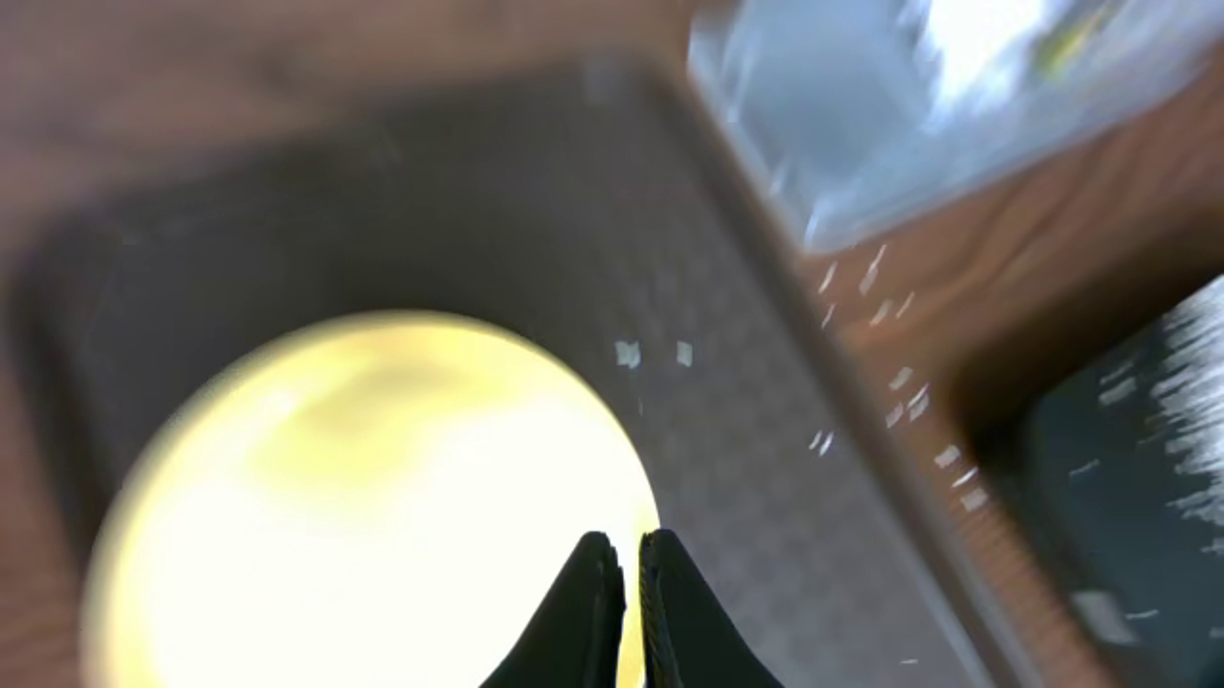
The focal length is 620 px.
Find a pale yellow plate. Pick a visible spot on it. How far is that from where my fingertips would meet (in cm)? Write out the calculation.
Where the fingertips would meet: pixel (609, 564), depth ≈ 9.5 cm
Pale yellow plate: pixel (389, 471), depth ≈ 24.3 cm
Ahead = object depth - fingertip depth = 24.3 - 9.5 = 14.8 cm
Right of the fingertips ≈ -8.8 cm
Down from the fingertips ≈ 1.6 cm
Straight-line distance = √(ahead² + right² + down²) = √(14.8² + (-8.8)² + 1.6²) = 17.3 cm
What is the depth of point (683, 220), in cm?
31.1
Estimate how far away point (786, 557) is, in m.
0.270
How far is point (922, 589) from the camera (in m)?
0.278
